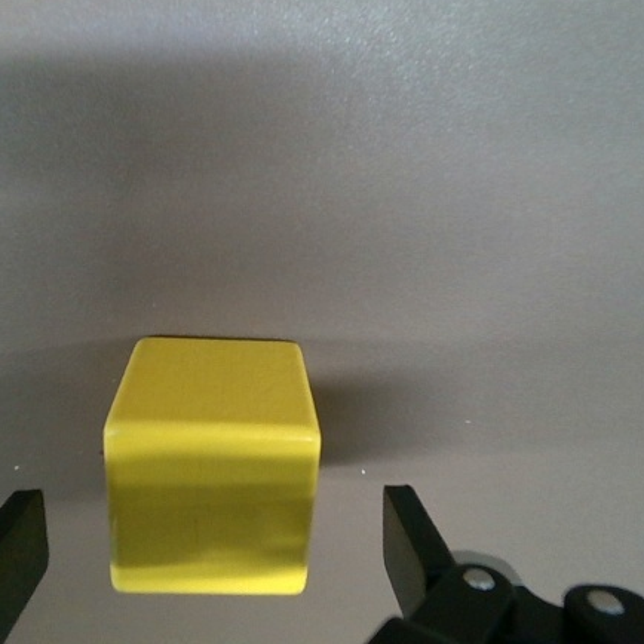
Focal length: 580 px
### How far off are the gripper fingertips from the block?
4.6 centimeters away.

